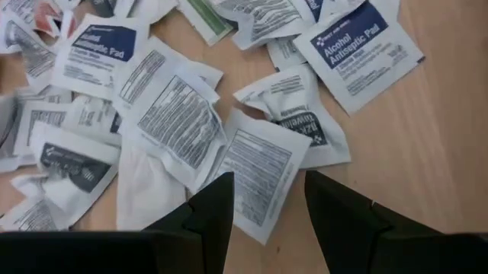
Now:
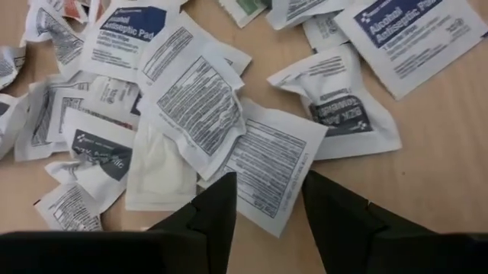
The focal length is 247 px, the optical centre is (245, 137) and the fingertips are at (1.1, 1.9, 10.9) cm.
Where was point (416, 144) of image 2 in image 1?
[365, 157]
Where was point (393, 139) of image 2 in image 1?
[343, 152]
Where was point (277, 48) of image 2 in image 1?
[244, 66]
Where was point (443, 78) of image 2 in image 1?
[387, 96]
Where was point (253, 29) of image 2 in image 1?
[221, 48]
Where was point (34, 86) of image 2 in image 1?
[3, 99]
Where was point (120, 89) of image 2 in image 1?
[97, 111]
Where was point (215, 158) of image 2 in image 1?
[200, 171]
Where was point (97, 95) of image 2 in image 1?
[74, 118]
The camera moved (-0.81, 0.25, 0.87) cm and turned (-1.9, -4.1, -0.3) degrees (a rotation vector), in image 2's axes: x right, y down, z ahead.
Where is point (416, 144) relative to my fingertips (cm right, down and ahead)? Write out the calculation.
Same point in image 1: (365, 157)
Lens distortion: small
With the camera's turn undone = (365, 157) rotated by (1.9, 4.1, 0.3) degrees = (387, 150)
Disparity in x = 387 − 416 = -29 px
Pixels from centre = 387 − 245 = 142 px
Depth = (focal length × move right − pixels from centre × move ahead) / disparity = (247 × (-0.81) − 142 × 0.87) / (-29) = (-200.07 − 123.54) / (-29) = -323.61 / (-29) = 11.2 cm
Right of the camera = (x − centre x) × depth / focal length = (416 − 245) × 11.2 / 247 = 7.8 cm
Down from the camera = (y − centre y) × depth / focal length = (144 − 137) × 11.2 / 247 = 0.3 cm
From the fingertips = (right, down, depth) − fingertips = (7.8, 0.3, 11.2) − (1.1, 1.9, 10.9) = (6.7, -1.6, 0.3) cm
Is that point where the fingertips would close? no
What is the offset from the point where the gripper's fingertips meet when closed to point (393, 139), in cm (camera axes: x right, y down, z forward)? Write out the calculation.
Same point in image 1: (343, 152)
Lens distortion: small
With the camera's turn undone = (343, 152) rotated by (1.9, 4.1, 0.3) degrees = (364, 145)
Disparity in x = 364 − 393 = -29 px
Pixels from centre = 364 − 245 = 119 px
Depth = (focal length × move right − pixels from centre × move ahead) / disparity = (247 × (-0.81) − 119 × 0.87) / (-29) = (-200.07 − 103.53) / (-29) = -303.6 / (-29) = 10.5 cm
Right of the camera = (x − centre x) × depth / focal length = (393 − 245) × 10.5 / 247 = 6.3 cm
Down from the camera = (y − centre y) × depth / focal length = (139 − 137) × 10.5 / 247 = 0.1 cm
From the fingertips = (right, down, depth) − fingertips = (6.3, 0.1, 10.5) − (1.1, 1.9, 10.9) = (5.2, -1.8, -0.4) cm
Is that point where the fingertips would close? no
